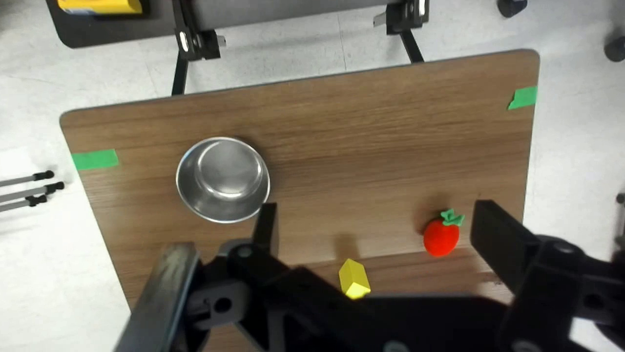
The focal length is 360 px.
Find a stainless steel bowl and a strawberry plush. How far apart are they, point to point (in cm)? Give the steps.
Stainless steel bowl: pixel (223, 180), depth ≈ 51.1 cm
Strawberry plush: pixel (442, 239), depth ≈ 52.3 cm
Offset across the image ≈ 32.8 cm
Depth offset = 52.3 − 51.1 = 1.2 cm
Distance = √(offset across the image² + depth offset²) = √(32.8² + 1.2²) = 32.8 cm
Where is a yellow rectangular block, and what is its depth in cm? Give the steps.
Location: (354, 278)
Edges: (340, 282), (366, 274)
Apparent size = √((366 − 340)² + (282 − 274)²) = 27 px
True size ≈ 4.2 cm
Distance = focal length × true size / apparent size = 360 × 4.2 / 27 = 56.0 cm
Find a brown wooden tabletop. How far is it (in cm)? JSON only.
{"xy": [342, 186], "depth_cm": 52.5}
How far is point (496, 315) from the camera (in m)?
0.090
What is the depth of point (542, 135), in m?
1.261
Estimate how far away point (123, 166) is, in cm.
49.8
